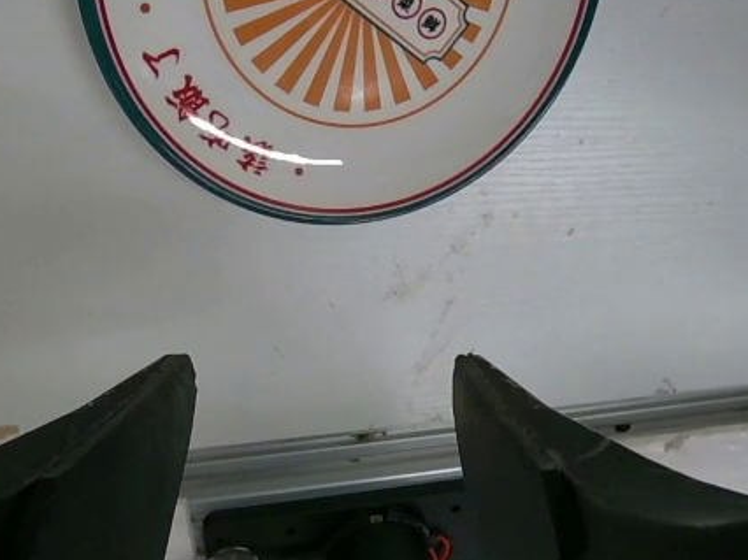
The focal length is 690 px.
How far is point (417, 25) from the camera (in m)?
0.26
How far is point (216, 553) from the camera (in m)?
0.41
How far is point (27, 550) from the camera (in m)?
0.07
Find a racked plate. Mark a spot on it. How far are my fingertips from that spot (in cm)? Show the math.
Where the fingertips would meet: pixel (318, 369), depth ≈ 14.9 cm
Racked plate: pixel (334, 39), depth ≈ 25.1 cm
Ahead = object depth - fingertip depth = 25.1 - 14.9 = 10.2 cm
Right of the fingertips ≈ 0.2 cm
Down from the fingertips ≈ -11.0 cm
Straight-line distance = √(ahead² + right² + down²) = √(10.2² + 0.2² + (-11.0)²) = 15.0 cm
